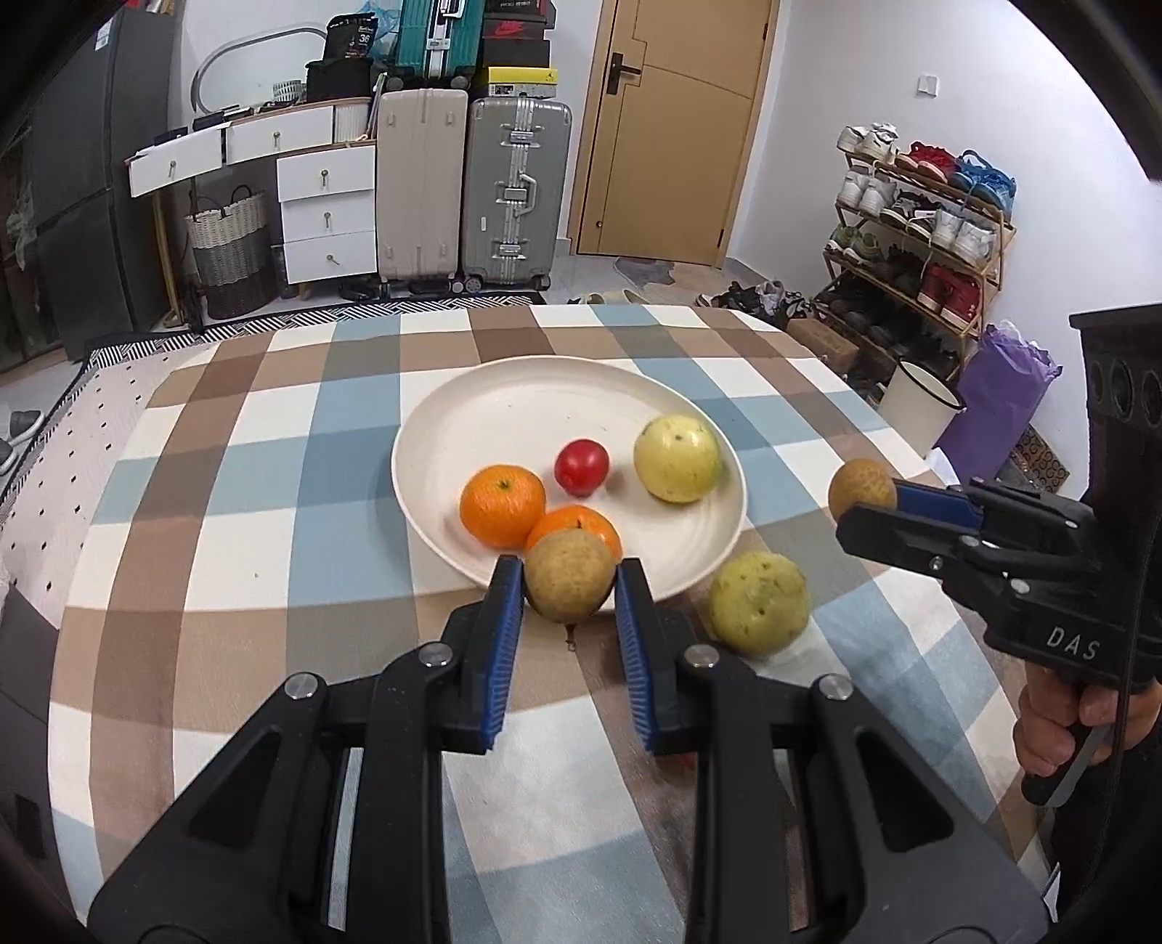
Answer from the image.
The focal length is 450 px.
The round tan-brown fruit located at column 571, row 565 measures 25mm across.
From the viewpoint of this photo, the round tan-brown fruit located at column 571, row 565 is 113mm away.
The cream round plate sits 302mm from the camera.
